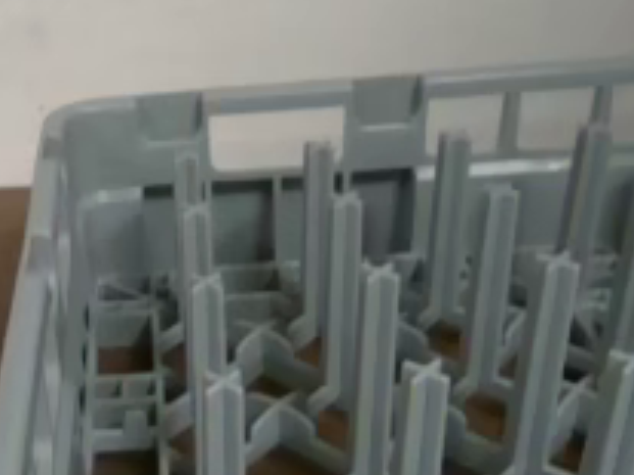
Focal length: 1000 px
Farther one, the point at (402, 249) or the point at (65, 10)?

point at (65, 10)

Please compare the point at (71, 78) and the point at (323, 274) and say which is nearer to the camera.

point at (323, 274)

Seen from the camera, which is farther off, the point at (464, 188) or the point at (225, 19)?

point at (225, 19)

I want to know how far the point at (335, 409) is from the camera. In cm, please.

39.7

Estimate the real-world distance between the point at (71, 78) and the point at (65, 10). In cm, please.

4.1

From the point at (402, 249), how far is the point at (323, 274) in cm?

7.7

